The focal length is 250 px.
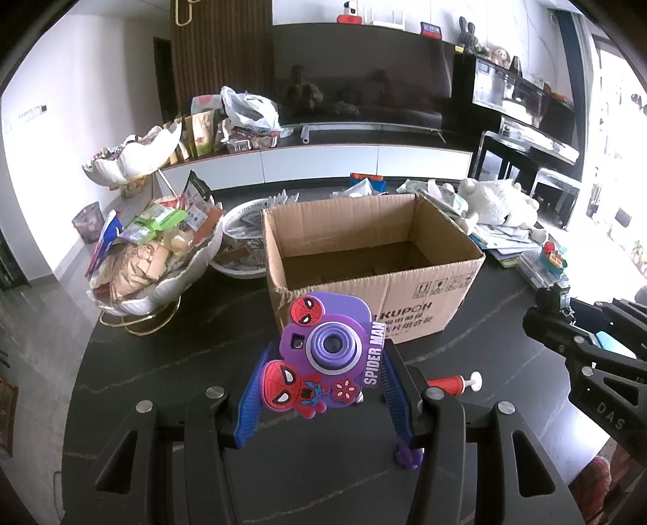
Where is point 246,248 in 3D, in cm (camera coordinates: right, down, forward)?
(-13.2, -5.6, 40.5)

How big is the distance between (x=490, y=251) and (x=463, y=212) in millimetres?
109

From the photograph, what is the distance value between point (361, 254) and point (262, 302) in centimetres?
17.4

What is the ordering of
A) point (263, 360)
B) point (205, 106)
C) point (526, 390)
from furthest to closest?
1. point (205, 106)
2. point (526, 390)
3. point (263, 360)

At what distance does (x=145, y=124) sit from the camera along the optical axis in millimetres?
2078

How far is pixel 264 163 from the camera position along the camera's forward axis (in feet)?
4.007

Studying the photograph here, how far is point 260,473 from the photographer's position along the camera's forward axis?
214 mm

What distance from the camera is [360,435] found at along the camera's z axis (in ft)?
0.816

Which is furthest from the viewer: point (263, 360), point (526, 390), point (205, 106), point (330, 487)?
point (205, 106)

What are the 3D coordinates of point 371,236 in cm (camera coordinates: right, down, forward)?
(6.8, -6.5, 34.9)

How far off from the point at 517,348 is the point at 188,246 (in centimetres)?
54.4

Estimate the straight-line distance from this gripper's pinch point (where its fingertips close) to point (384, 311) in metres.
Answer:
0.141

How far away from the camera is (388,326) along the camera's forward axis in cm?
28.6

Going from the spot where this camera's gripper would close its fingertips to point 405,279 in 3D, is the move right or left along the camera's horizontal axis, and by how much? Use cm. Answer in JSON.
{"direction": "right", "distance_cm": 7.6}

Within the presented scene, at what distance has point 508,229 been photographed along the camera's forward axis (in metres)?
0.493

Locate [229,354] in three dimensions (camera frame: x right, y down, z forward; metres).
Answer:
(-0.135, 0.105, 0.327)

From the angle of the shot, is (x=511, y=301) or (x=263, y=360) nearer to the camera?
(x=263, y=360)

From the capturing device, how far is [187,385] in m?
0.289

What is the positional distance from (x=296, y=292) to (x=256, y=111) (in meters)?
1.335

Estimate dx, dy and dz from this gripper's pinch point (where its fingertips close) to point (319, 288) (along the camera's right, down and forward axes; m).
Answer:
(-0.004, -0.029, 0.079)

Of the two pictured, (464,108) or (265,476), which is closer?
(265,476)

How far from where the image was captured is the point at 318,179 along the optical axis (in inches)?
52.49

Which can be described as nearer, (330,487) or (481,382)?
(330,487)

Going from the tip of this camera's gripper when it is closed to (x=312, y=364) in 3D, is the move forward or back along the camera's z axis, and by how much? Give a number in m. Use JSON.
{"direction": "back", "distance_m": 0.024}

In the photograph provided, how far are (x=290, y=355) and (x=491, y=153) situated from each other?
238.8 cm

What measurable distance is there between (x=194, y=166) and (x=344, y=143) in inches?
33.32

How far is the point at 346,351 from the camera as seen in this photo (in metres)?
0.106
